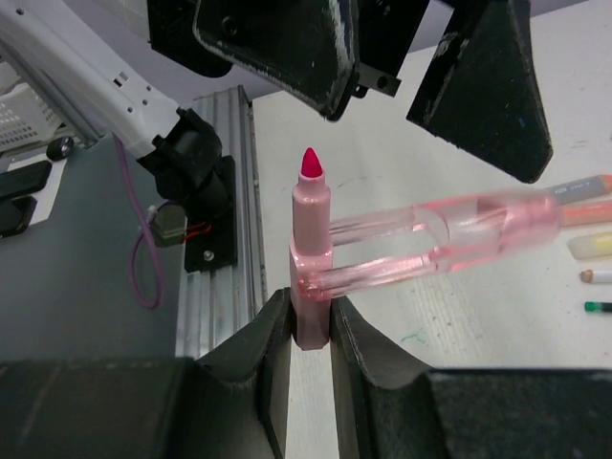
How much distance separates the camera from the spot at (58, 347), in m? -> 0.465 metres
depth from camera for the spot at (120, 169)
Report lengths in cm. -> 64.5 centimetres
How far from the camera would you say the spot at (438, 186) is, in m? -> 0.478 metres
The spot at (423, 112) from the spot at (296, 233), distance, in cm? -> 9.9 centimetres
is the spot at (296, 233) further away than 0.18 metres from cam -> no
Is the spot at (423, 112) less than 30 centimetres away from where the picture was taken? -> yes
